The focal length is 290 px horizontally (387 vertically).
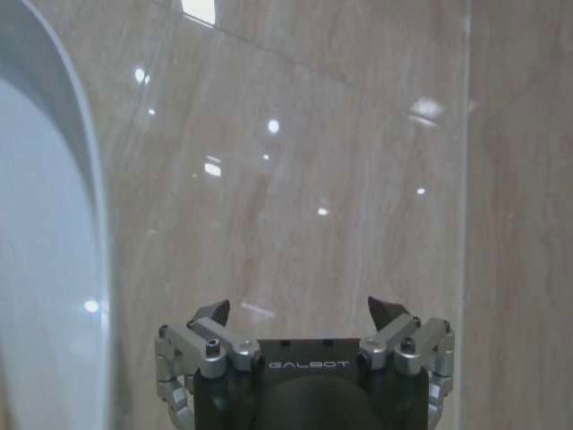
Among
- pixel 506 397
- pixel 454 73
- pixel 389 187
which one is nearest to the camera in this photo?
pixel 506 397

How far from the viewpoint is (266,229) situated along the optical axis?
0.552 metres

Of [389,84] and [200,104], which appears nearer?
[200,104]

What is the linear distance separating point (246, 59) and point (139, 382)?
1.635 feet

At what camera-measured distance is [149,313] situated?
49.6cm

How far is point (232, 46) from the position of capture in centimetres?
61.8

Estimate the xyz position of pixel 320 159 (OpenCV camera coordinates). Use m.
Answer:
(0.068, -0.090, 0.600)

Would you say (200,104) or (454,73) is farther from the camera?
(454,73)

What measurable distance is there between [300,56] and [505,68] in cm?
42.9

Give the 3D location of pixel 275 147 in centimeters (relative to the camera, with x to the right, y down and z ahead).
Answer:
(-2.5, -10.6, 58.9)

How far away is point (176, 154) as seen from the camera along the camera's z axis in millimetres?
550

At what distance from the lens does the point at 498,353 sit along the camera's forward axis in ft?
1.633

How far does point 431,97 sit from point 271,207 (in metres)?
0.430

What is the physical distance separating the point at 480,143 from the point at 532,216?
182 millimetres

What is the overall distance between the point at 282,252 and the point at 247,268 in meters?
0.069

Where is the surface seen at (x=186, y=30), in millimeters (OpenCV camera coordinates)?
(-210, -291, 607)

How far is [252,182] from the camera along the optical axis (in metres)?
0.565

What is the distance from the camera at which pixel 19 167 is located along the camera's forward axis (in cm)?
31.7

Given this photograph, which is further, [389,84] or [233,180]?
[389,84]

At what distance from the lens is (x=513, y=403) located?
0.456 metres

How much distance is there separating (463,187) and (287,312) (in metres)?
0.436

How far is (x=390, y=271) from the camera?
1.889 feet

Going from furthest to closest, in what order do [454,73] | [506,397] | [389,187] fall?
[454,73], [389,187], [506,397]
